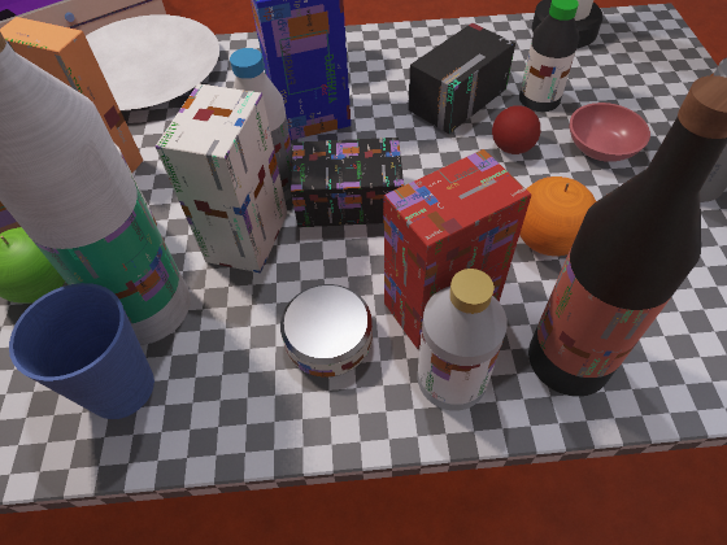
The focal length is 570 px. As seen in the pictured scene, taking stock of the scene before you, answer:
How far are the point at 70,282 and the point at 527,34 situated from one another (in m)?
0.705

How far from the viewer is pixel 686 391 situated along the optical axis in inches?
20.15

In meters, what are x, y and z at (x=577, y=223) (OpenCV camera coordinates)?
(0.206, -0.047, 0.545)

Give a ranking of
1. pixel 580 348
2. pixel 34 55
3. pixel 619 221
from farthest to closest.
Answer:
pixel 34 55 > pixel 580 348 > pixel 619 221

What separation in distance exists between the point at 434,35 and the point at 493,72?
177 millimetres

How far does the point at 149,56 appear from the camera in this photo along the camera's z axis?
0.824 metres

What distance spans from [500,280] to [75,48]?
0.471m

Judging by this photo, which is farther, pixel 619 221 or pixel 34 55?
pixel 34 55

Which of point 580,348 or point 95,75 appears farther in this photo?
point 95,75

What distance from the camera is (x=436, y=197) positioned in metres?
0.437

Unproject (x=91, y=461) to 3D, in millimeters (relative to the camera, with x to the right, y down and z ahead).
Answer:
(-232, 161, 494)

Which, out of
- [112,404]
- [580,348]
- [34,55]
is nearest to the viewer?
[580,348]

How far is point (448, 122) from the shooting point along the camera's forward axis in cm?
70.1

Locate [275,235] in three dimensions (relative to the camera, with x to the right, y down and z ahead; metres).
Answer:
(-0.096, -0.041, 0.624)

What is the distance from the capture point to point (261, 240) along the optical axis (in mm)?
584

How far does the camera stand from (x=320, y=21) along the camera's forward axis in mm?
601

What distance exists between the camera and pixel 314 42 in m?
0.618

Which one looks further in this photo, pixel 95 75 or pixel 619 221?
pixel 95 75

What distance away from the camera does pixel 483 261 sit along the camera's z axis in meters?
0.479

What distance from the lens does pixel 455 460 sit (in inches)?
19.09

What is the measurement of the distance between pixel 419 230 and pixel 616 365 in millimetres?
204

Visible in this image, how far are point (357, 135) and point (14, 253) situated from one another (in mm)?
399

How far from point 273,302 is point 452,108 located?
1.051ft
